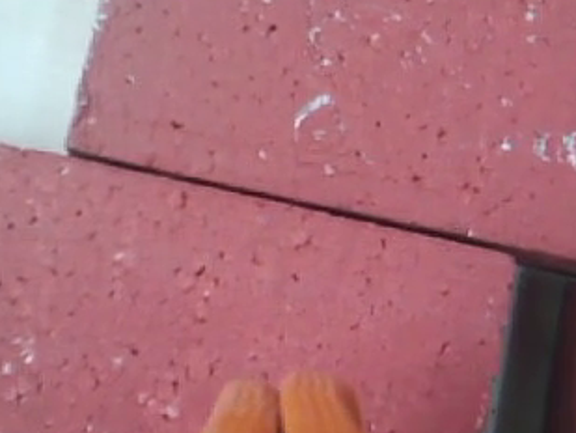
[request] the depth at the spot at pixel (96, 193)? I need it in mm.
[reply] In this image, the depth of the spot at pixel (96, 193) is roughly 171 mm.
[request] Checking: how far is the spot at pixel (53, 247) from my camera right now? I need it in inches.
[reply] The camera is separated from the spot at pixel (53, 247) by 6.6 in.
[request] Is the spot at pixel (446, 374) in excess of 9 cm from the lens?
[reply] Yes
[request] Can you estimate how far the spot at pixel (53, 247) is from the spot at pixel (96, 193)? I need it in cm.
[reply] Going straight from the spot at pixel (96, 193) to the spot at pixel (53, 247) covers 1.3 cm.
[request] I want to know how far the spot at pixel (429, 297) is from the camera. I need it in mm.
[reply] In camera coordinates, the spot at pixel (429, 297) has a depth of 183 mm.
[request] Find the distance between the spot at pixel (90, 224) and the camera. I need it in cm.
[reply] The spot at pixel (90, 224) is at a depth of 17.0 cm.
